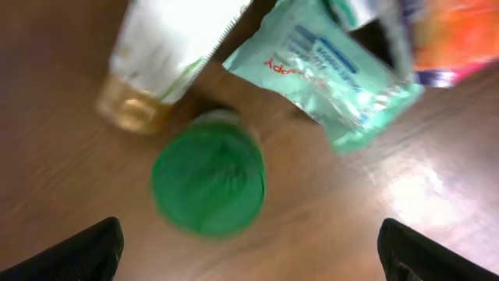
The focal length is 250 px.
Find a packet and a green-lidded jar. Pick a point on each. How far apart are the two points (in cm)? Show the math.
Packet: at (300, 58), depth ~ 16.4 cm
Green-lidded jar: at (208, 170), depth ~ 13.6 cm
Offset across the image ~ 8.8 cm
Depth offset = 16.4 - 13.6 = 2.8 cm
Total distance = sqrt(offset across the image**2 + depth offset**2) = sqrt(8.8**2 + 2.8**2) = 9.2 cm
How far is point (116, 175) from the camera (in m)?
0.230
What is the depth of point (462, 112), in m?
0.213
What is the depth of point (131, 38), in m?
0.155
